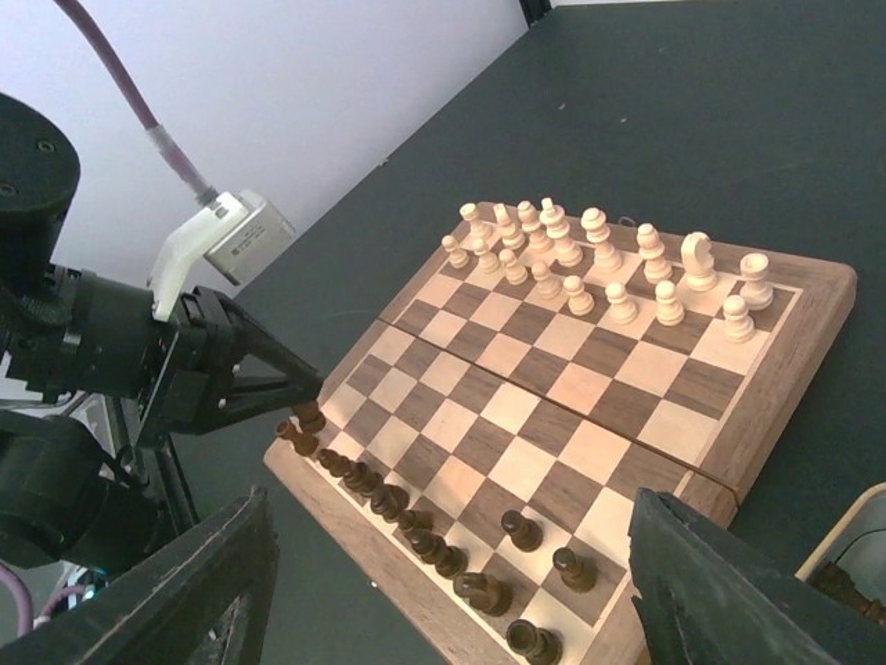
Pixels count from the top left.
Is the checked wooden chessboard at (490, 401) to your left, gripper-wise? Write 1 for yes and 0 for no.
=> 0
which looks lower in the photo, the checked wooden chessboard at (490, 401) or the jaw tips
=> In the photo, the jaw tips appear lower than the checked wooden chessboard at (490, 401).
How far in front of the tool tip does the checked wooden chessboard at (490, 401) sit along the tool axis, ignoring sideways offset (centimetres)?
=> Roughly 22.2 centimetres ahead of the tips.
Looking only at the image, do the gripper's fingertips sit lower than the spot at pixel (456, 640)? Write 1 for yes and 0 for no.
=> 0.
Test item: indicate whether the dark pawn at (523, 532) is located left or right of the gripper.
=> Right, I think.
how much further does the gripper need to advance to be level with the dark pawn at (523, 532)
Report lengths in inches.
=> 5.0 inches along the approach axis.
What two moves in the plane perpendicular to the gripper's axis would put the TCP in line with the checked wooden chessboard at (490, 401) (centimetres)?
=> Shift 2.7 centimetres right and 11.8 centimetres down.
